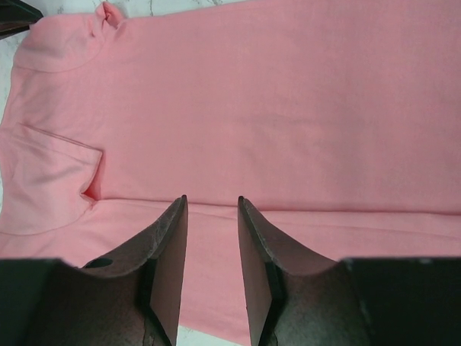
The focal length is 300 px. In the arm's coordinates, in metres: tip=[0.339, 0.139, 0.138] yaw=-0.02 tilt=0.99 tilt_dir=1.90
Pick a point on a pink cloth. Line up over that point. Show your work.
Pink cloth: pixel (309, 104)
Spot straight below the gripper: (279, 192)
Error right in the image ≈ 0.028 m
Error up in the image ≈ 0.074 m
Image right, in the arm's axes = (cos(yaw), sin(yaw)) = (cos(-0.02), sin(-0.02)) = (1.000, -0.020)
Image up, in the arm's axes = (-sin(yaw), cos(yaw)) = (0.020, 1.000)
Move = error right · image right + error up · image up = 0.028 · (1.000, -0.020) + 0.074 · (0.020, 1.000) = (0.029, 0.073) m
Goal = tip + move = (0.339, 0.139) + (0.029, 0.073) = (0.368, 0.212) m
Length of the move = √(0.029² + 0.073²) = 0.079 m
Lined up before the move (within 0.02 m)? 0.079 ≥ 0.02, so no
